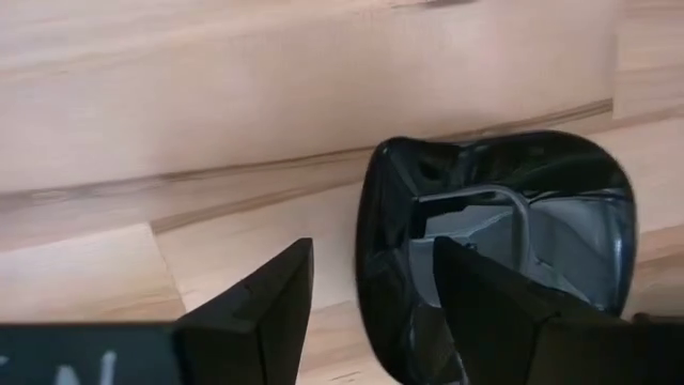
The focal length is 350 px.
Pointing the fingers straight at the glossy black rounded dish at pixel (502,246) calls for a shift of 0.03 metres to the right and 0.01 metres up.
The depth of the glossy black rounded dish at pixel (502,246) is 0.09 metres.
